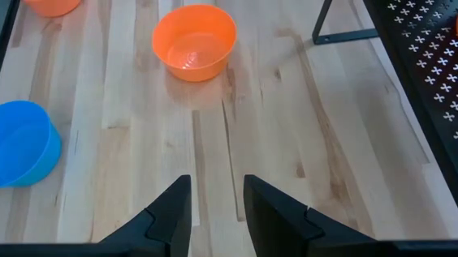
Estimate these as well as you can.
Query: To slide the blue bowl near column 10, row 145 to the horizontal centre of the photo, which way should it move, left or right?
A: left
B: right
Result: B: right
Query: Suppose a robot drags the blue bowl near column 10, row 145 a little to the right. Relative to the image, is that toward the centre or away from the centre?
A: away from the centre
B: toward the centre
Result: B: toward the centre
